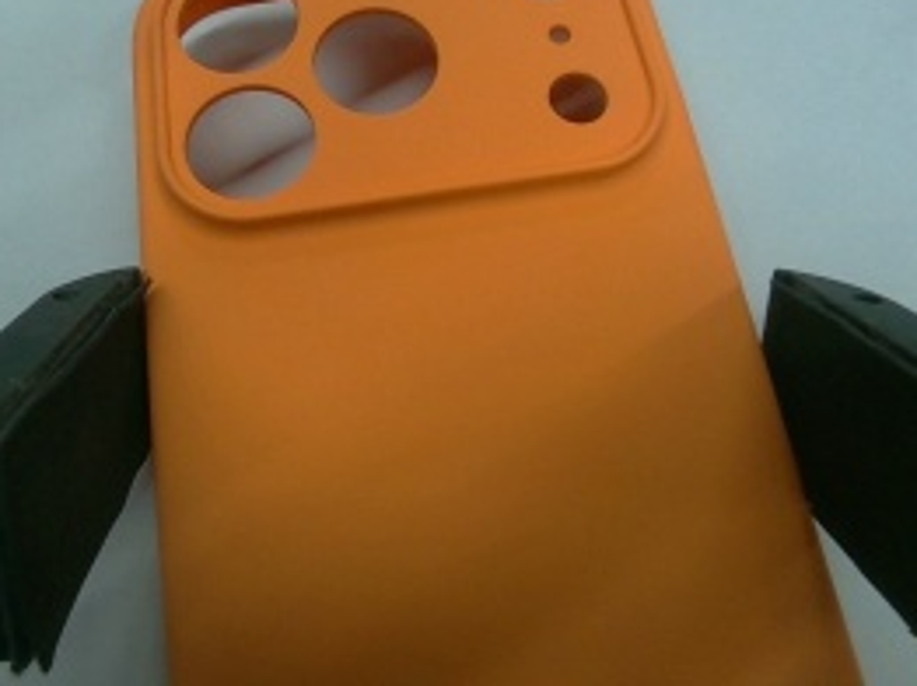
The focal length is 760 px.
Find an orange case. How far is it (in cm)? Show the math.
Location: (481, 502)
Endpoints: (151, 327), (738, 294)
Size in the image = sqrt((738 - 151)^2 + (327 - 294)^2) = 588 px
Real size ≈ 6.6 cm
Distance = focal length * real size / size in the image = 760 * 6.6 / 588 = 8.5 cm
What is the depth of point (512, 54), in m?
0.090
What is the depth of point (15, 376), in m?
0.066
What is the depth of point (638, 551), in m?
0.081
